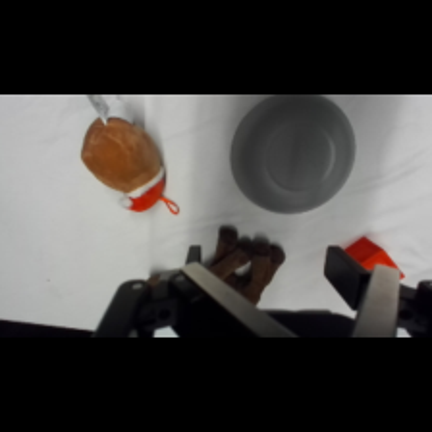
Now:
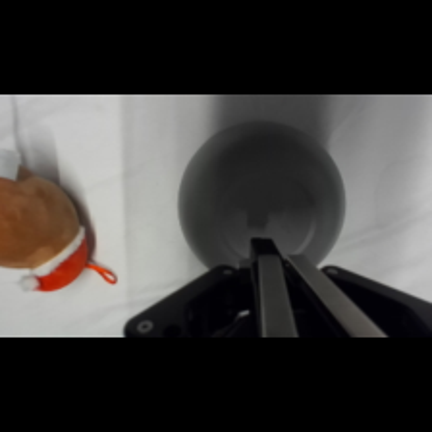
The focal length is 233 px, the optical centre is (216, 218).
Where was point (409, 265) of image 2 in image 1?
[401, 206]
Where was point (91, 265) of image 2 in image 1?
[162, 197]
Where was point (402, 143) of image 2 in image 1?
[399, 111]
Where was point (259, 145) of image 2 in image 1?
[297, 105]
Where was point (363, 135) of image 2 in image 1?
[371, 104]
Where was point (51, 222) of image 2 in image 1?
[149, 156]
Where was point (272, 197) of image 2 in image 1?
[304, 141]
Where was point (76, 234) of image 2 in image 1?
[160, 169]
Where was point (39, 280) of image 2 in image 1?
[133, 201]
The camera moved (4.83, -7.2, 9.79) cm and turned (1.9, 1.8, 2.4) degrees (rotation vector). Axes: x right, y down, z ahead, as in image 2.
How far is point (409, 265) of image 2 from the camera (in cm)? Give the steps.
Same point in image 1: (401, 206)
Lens distortion: small
Corrected for the turn = (401, 206) rotated by (-1.9, -1.8, -2.4) degrees = (389, 207)
Parallax in y = 207 − 265 = -58 px
Pixels from centre = 207 − 218 = -11 px
Depth = (focal length × move down − pixels from centre × move ahead) ÷ parallax = (233 × (-7.2) − (-11) × 9.79) ÷ (-58) = (-1677.6 − (-107.69)) ÷ (-58) = -1569.91 ÷ (-58) = 27.1 cm
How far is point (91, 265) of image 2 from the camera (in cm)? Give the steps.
Same point in image 1: (162, 197)
Lens distortion: small
Corrected for the turn = (162, 197) rotated by (-1.9, -1.8, -2.4) degrees = (154, 207)
Parallax in x = 154 − 91 = 63 px
Pixels from centre = 154 − 216 = -62 px
Depth = (focal length × move right − pixels from centre × move ahead) ÷ parallax = (233 × 4.83 − (-62) × 9.79) ÷ 63 = (1125.39 − (-606.98)) ÷ 63 = 1732.37 ÷ 63 = 27.5 cm
